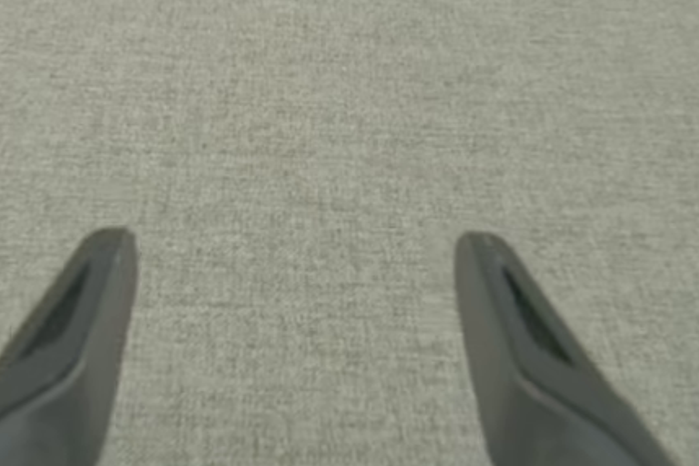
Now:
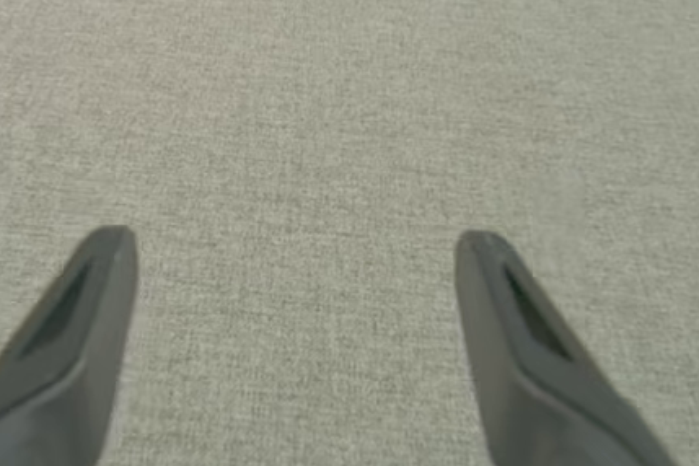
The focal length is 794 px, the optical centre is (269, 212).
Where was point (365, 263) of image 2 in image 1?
[247, 345]
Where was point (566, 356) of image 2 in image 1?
on the gripper
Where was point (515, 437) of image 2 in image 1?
on the gripper
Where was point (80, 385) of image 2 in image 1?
on the gripper
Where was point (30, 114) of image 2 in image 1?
out of view
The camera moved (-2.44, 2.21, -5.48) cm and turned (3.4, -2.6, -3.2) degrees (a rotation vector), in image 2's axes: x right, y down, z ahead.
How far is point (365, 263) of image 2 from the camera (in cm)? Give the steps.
Match in image 1: (247, 345)
Lens distortion: small
With the camera's turn undone = (247, 345) rotated by (-3.4, 2.6, 3.2) degrees = (274, 393)
Parallax in y = 393 - 263 = 130 px
Pixels from centre = 393 - 212 = 181 px
Depth = (focal length · move down - pixels from centre · move ahead) / parallax = (794 · 2.21 - 181 · (-5.48)) / 130 = (1754.74 - (-991.88)) / 130 = 2746.62 / 130 = 21.1 cm
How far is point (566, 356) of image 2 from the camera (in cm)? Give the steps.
Match in image 1: it moves with the camera, so can't triangulate
Depth ≈ 8.3 cm
